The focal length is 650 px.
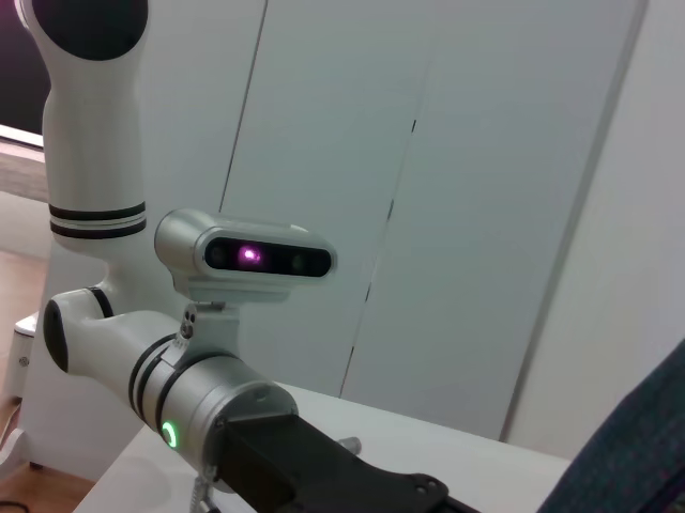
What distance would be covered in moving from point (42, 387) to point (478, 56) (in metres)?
1.358

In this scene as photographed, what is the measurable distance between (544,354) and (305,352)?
533mm

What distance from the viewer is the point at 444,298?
4.724 ft

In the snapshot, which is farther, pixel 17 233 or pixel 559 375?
pixel 17 233

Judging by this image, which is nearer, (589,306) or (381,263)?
(589,306)

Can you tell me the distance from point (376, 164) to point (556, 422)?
0.641m

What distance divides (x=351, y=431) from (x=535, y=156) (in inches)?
36.29

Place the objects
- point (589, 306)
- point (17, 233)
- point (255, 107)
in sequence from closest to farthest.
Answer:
1. point (589, 306)
2. point (255, 107)
3. point (17, 233)

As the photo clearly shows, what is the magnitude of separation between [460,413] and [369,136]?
65.4cm

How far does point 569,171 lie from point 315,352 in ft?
2.265

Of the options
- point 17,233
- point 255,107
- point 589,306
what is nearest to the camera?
point 589,306

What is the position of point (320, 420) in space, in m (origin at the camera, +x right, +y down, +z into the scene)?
(-0.029, 0.158, 0.636)

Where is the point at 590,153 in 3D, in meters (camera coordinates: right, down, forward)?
(0.498, -0.220, 1.352)

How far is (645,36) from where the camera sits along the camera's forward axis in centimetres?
126.8

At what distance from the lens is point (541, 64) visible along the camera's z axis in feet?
4.429

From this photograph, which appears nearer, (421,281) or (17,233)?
(421,281)

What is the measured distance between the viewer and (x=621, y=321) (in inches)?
41.01

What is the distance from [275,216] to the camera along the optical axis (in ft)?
4.845

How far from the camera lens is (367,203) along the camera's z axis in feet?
4.705

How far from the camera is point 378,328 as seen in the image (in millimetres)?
1479

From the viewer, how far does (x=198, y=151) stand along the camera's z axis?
4.816 ft

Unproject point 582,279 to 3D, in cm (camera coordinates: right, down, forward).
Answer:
(44.8, 3.9, 125.3)

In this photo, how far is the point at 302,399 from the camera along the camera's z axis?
67.8 centimetres
